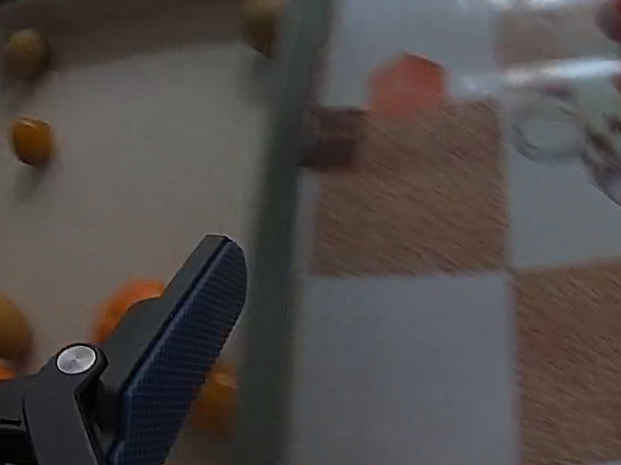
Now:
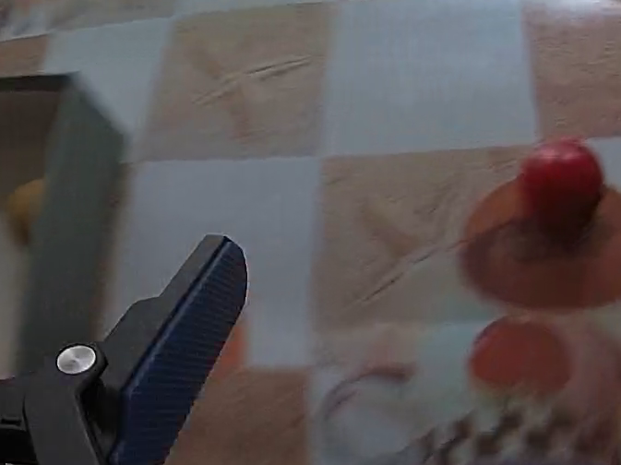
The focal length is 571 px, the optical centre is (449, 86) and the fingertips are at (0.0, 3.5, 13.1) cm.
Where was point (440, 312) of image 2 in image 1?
[588, 54]
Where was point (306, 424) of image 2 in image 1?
[501, 131]
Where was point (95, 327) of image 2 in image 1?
[316, 100]
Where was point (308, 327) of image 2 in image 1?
[494, 71]
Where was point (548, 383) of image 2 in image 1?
out of view
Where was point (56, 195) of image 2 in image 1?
out of view
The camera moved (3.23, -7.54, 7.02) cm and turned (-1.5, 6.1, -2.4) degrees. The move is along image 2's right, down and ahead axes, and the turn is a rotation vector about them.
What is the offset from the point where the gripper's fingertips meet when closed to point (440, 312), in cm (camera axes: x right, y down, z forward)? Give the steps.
Same point in image 1: (588, 54)
Lens distortion: significant, but it mostly cancels in the depth
With the camera's turn undone = (588, 54) rotated by (1.5, -6.1, 2.4) degrees = (527, 44)
Parallax in y = 44 - 312 = -268 px
Pixels from centre = 44 - 86 = -42 px
Depth = (focal length * move down - pixels from centre * move ahead) / parallax = (571 * (-7.54) - (-42) * 7.02) / (-268) = (-4305.34 - (-294.84)) / (-268) = -4010.5 / (-268) = 15.0 cm
Right of the camera ~ -0.2 cm
Down from the camera ~ 6.3 cm
From the fingertips = (right, down, depth) - fingertips = (-0.2, 6.3, 15.0) - (0.0, 3.5, 13.1) = (-0.2, 2.8, 1.9) cm
Between the fingers? no
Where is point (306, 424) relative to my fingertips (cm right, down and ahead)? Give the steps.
Same point in image 1: (501, 131)
Lens distortion: too large to triangulate
Depth ~ 12.5 cm
Right of the camera ~ -3.7 cm
Down from the camera ~ 8.7 cm
From the fingertips = (right, down, depth) - fingertips = (-3.7, 8.7, 12.5) - (0.0, 3.5, 13.1) = (-3.7, 5.2, -0.6) cm
Between the fingers? no
